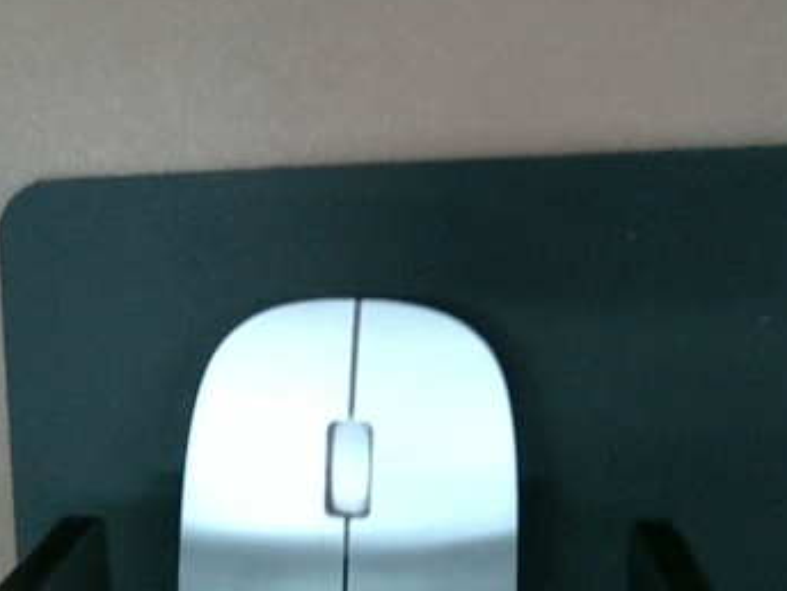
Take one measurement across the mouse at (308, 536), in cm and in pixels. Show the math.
Actual span ≈ 5.8 cm
Endpoints: (179, 536), (515, 536)
Apparent span = 515 − 179 = 336 px
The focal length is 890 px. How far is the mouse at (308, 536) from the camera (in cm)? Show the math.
Depth = focal length × actual span ÷ apparent span = 890 × 5.8 ÷ 336 = 15.4 cm
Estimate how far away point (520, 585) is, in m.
0.170
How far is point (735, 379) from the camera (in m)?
0.169
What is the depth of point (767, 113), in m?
0.169
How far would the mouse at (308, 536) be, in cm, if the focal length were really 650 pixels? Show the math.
Depth = focal length × actual span ÷ apparent span = 650 × 5.8 ÷ 336 = 11.2 cm
